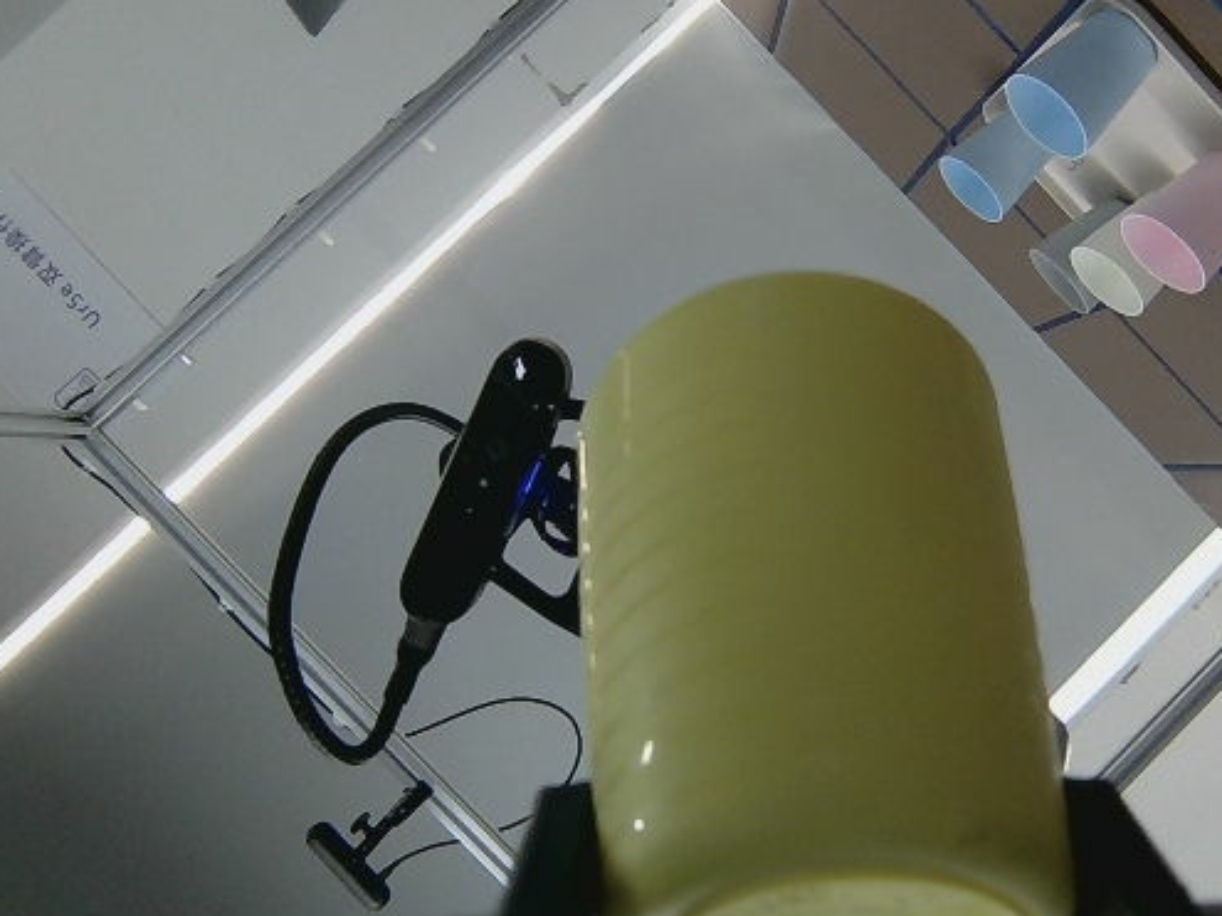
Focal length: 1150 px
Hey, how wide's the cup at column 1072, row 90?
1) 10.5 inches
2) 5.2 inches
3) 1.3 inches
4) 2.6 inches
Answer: 4)
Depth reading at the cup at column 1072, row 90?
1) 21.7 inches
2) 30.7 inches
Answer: 2)
